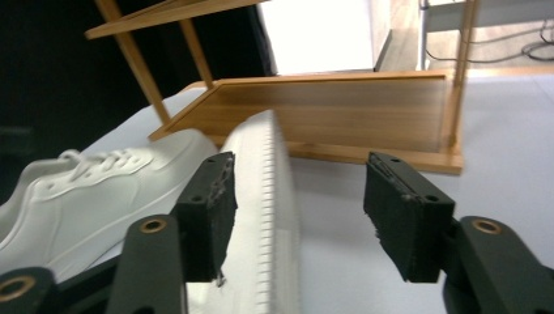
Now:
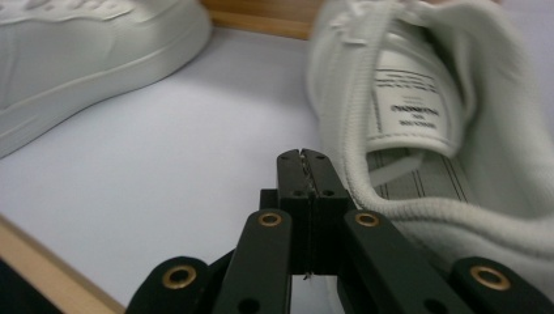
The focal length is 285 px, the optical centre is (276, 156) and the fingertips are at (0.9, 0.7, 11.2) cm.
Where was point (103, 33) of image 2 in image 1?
[130, 184]
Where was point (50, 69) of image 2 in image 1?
[86, 223]
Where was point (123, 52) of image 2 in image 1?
[145, 195]
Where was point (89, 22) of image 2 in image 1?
[118, 178]
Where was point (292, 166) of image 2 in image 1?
out of view
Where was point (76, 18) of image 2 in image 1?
[108, 178]
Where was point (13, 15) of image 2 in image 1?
[61, 188]
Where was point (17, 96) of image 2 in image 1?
[59, 250]
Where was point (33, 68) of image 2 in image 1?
[73, 225]
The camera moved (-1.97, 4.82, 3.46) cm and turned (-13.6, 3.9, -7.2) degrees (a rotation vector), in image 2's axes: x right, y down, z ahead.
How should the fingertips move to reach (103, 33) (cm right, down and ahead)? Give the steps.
In image 1: (130, 184)
Lens distortion: small
Corrected for the turn = (130, 184) rotated by (13.6, -3.9, 7.2) degrees = (104, 95)
Disparity in y = 95 - 33 = 62 px
Pixels from centre = 95 - 156 = -61 px
Depth = (focal length · move down - pixels from centre · move ahead) / disparity = (285 · 4.82 - (-61) · 3.46) / 62 = (1373.7 - (-211.06)) / 62 = 1584.76 / 62 = 25.6 cm
Right of the camera ≈ -15.7 cm
Down from the camera ≈ -11.1 cm
From the fingertips = (right, down, depth) - fingertips = (-15.7, -11.1, 25.6) - (0.9, 0.7, 11.2) = (-16.6, -11.8, 14.4) cm
Between the fingers? no
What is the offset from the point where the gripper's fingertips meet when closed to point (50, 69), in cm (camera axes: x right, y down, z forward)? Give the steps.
In image 1: (86, 223)
Lens distortion: small
Corrected for the turn = (86, 223) rotated by (13.6, -3.9, 7.2) degrees = (57, 130)
Disparity in y = 130 - 69 = 61 px
Pixels from centre = 130 - 156 = -26 px
Depth = (focal length · move down - pixels from centre · move ahead) / disparity = (285 · 4.82 - (-26) · 3.46) / 61 = (1373.7 - (-89.96)) / 61 = 1463.66 / 61 = 24.0 cm
Right of the camera ≈ -19.3 cm
Down from the camera ≈ -7.3 cm
From the fingertips = (right, down, depth) - fingertips = (-19.3, -7.3, 24.0) - (0.9, 0.7, 11.2) = (-20.2, -8.0, 12.8) cm
Between the fingers? no
